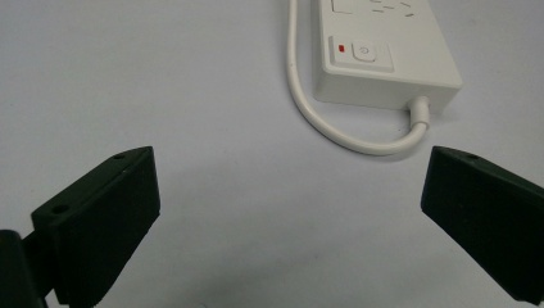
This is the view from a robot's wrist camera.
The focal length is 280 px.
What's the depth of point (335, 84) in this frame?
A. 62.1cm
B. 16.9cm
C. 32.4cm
B
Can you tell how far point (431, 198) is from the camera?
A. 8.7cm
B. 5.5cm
A
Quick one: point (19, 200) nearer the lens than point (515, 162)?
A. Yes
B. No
A
